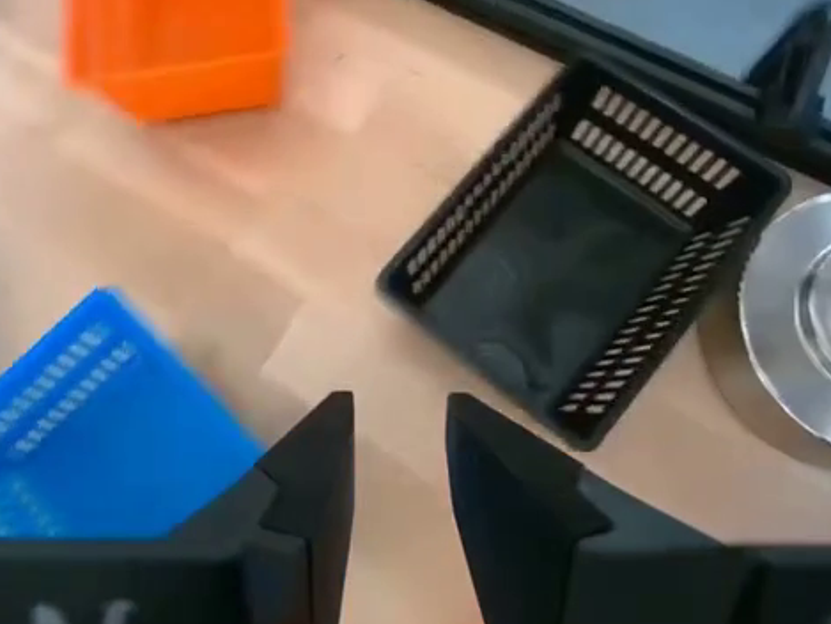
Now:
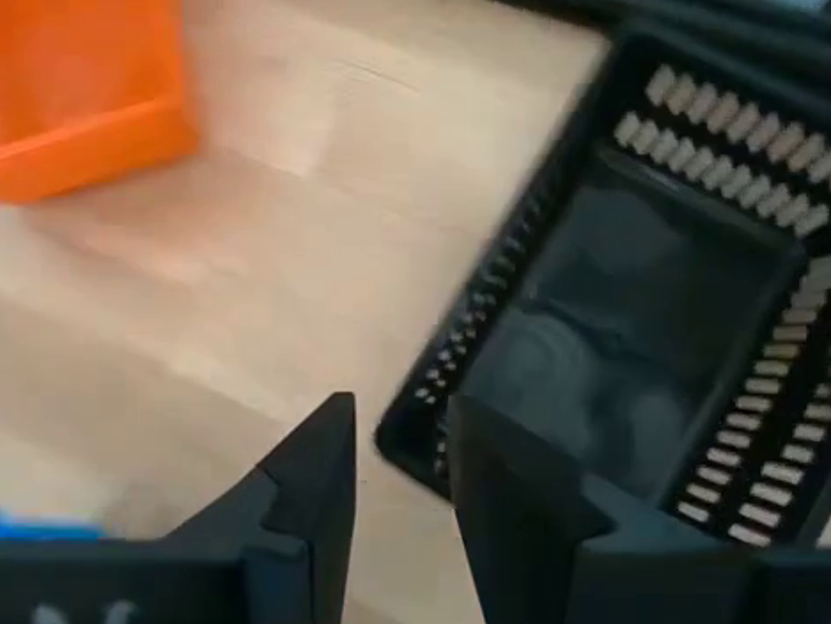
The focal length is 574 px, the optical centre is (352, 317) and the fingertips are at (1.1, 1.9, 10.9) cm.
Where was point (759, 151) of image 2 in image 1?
[659, 149]
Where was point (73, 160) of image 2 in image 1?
[196, 90]
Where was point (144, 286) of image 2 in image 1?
[222, 191]
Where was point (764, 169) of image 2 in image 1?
[664, 163]
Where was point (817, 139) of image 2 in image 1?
[695, 145]
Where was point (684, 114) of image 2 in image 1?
[614, 118]
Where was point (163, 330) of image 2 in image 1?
[231, 223]
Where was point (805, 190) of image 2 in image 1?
[690, 182]
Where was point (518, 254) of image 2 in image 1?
[488, 201]
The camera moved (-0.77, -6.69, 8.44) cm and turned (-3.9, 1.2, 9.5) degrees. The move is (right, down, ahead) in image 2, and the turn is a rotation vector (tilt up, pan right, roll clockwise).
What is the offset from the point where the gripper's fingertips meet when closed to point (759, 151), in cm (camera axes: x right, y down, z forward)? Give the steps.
In image 1: (659, 149)
Lens distortion: small
Corrected for the turn = (659, 149) rotated by (3.9, -1.2, -9.5) degrees = (616, 59)
Disparity in x = 616 - 759 = -143 px
Pixels from centre = 616 - 352 = 264 px
Depth = (focal length · move right - pixels from centre · move ahead) / disparity = (574 · (-0.77) - 264 · 8.44) / (-143) = (-441.98 - 2228.16) / (-143) = -2670.14 / (-143) = 18.7 cm
Right of the camera ≈ 13.5 cm
Down from the camera ≈ -5.5 cm
Offset = (right, down, depth) - fingertips = (13.5, -5.5, 18.7) - (1.1, 1.9, 10.9) = (12.4, -7.4, 7.8) cm
If I closed now, would that point be between the fingertips? no
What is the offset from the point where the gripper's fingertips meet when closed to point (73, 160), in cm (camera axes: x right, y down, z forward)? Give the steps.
In image 1: (196, 90)
Lens distortion: small
Corrected for the turn = (196, 90) rotated by (3.9, -1.2, -9.5) degrees = (138, 73)
Disparity in y = 73 - 160 = -87 px
Pixels from centre = 73 - 317 = -244 px
Depth = (focal length · move down - pixels from centre · move ahead) / disparity = (574 · (-6.69) - (-244) · 8.44) / (-87) = (-3840.06 - (-2059.36)) / (-87) = -1780.7 / (-87) = 20.5 cm
Right of the camera ≈ -10.1 cm
Down from the camera ≈ -5.7 cm
Offset = (right, down, depth) - fingertips = (-10.1, -5.7, 20.5) - (1.1, 1.9, 10.9) = (-11.2, -7.6, 9.6) cm
If I closed now, would that point be between the fingertips? no
